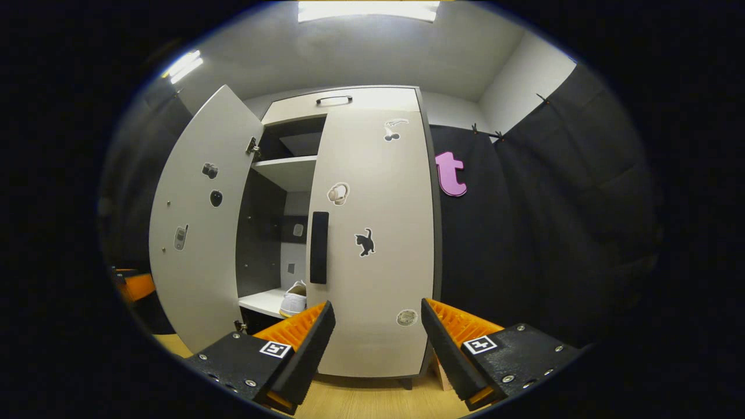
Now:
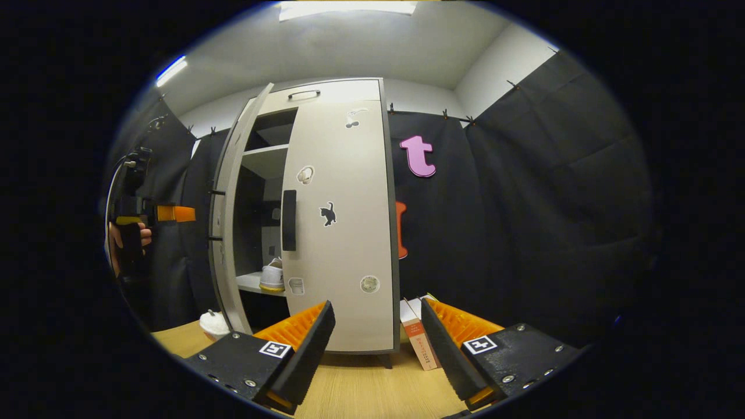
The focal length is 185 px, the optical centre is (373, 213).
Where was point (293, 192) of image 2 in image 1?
[325, 214]
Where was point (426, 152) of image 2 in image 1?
[457, 170]
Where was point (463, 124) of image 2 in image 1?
[492, 140]
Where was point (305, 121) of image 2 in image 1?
[336, 131]
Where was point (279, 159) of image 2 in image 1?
[305, 171]
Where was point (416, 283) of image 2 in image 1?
hidden
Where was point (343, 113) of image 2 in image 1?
[380, 124]
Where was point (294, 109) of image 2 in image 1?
[323, 116]
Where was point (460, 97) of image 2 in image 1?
[485, 110]
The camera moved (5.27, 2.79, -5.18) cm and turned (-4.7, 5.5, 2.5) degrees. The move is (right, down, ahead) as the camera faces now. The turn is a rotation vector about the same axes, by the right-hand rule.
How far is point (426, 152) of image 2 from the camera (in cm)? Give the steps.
Match in image 1: (457, 170)
Lens distortion: too large to triangulate
Depth by eye ≈ 98.0 cm
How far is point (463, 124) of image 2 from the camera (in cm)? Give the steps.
Match in image 1: (492, 140)
Lens distortion: too large to triangulate
Depth by eye ≈ 105.0 cm
